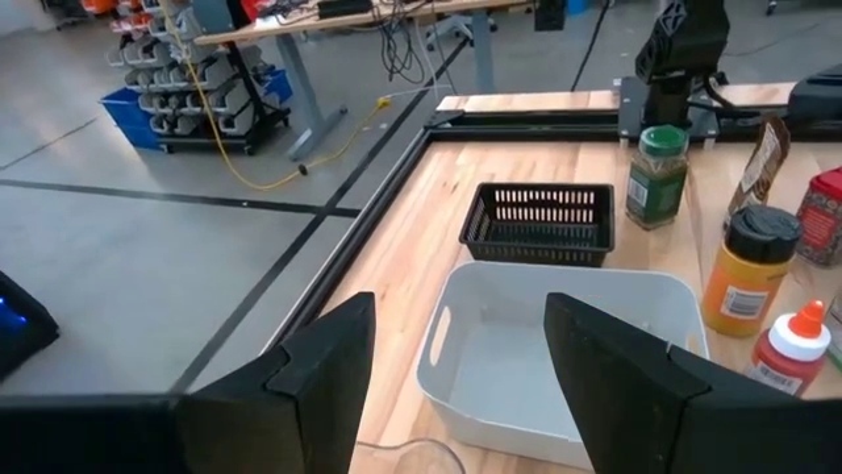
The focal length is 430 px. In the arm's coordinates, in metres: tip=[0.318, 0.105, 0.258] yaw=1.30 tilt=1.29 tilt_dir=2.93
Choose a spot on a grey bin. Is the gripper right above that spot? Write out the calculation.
Grey bin: at (487, 377)
Where the gripper would land: below the image
Offset right in the image ≈ -0.003 m
Offset up in the image ≈ 0.162 m
Image right, in the arm's axes = (cos(yaw), sin(yaw)) = (cos(1.30), sin(1.30)) = (0.267, 0.964)
Image up, in the arm's axes = (-sin(yaw), cos(yaw)) = (-0.964, 0.267)
Move = offset right · image right + offset up · image up = -0.003 · (0.267, 0.964) + 0.162 · (-0.964, 0.267) = (-0.157, 0.040) m
Goal = tip + move = (0.318, 0.105) + (-0.157, 0.040) = (0.161, 0.145) m
Distance to move = √((-0.157)² + 0.040²) = 0.162 m
Lined up (within 0.02 m)? 0.162 ≥ 0.02, so no
